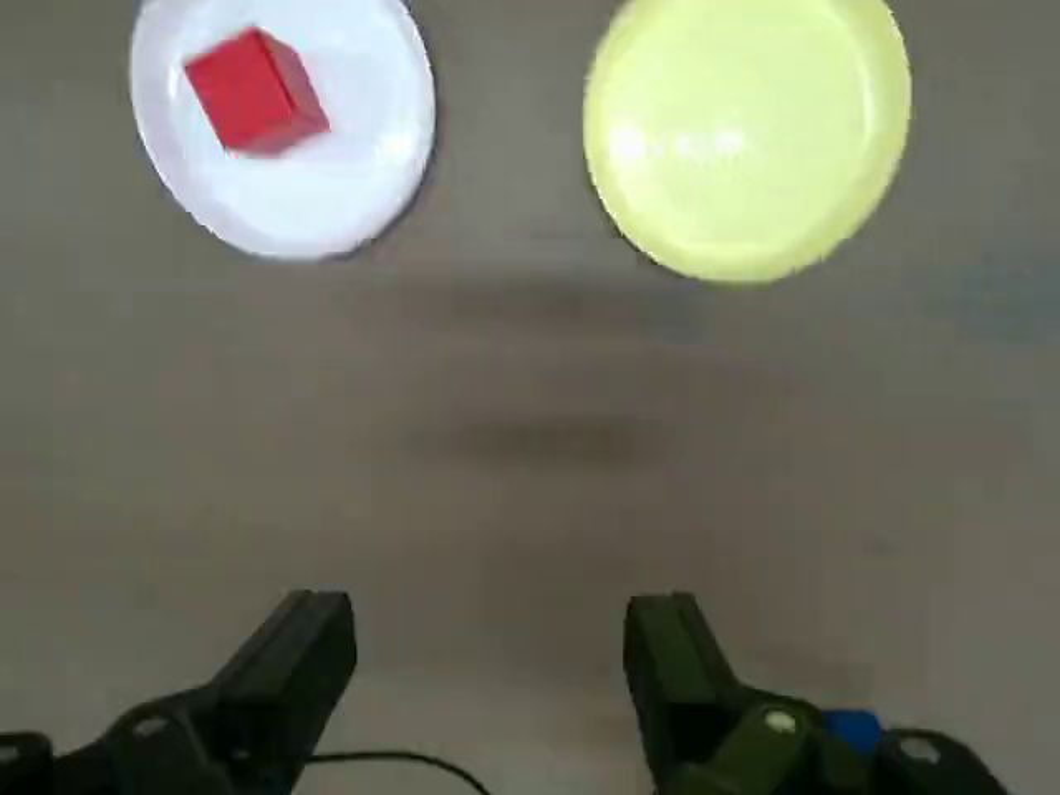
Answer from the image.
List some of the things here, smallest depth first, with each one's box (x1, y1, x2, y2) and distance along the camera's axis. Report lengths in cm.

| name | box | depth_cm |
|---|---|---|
| red cube | [184, 28, 330, 156] | 34.8 |
| yellow plate | [585, 0, 911, 282] | 38.1 |
| white plate | [129, 0, 436, 260] | 38.2 |

